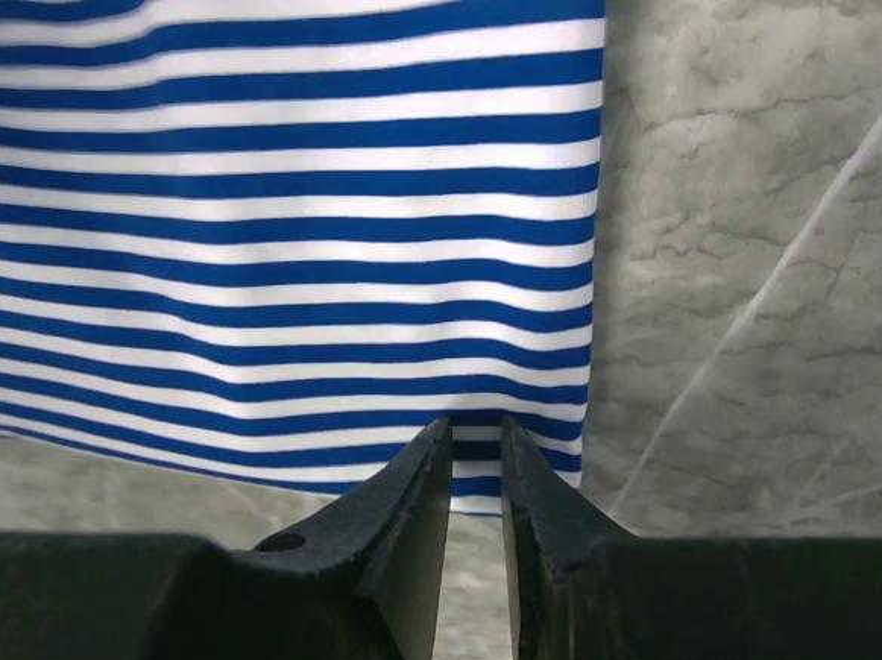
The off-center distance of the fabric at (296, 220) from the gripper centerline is 4.1 cm to the left.
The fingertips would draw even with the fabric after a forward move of 3.2 cm.
